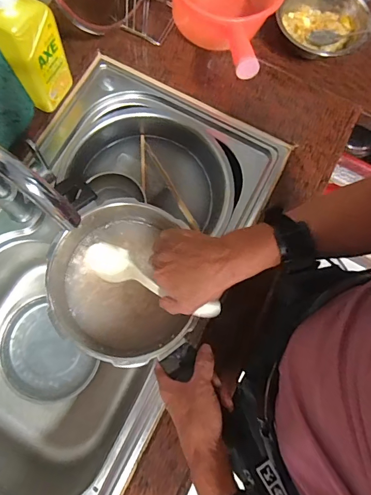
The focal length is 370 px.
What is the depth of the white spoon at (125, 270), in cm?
54.8
